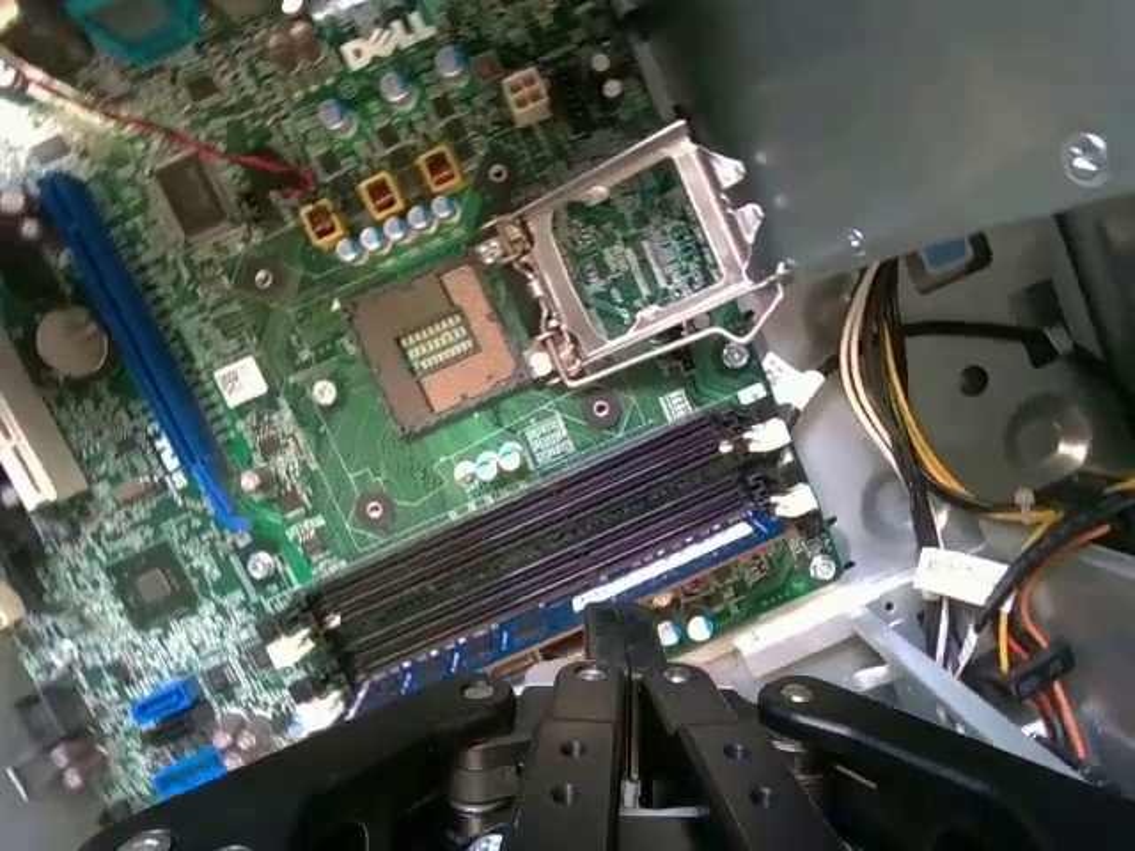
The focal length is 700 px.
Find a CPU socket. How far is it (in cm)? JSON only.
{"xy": [435, 346], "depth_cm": 20.6}
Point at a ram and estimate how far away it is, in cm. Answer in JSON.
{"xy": [665, 564], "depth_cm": 19.2}
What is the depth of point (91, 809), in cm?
21.4
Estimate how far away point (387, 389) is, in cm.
20.5
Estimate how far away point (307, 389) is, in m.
0.206
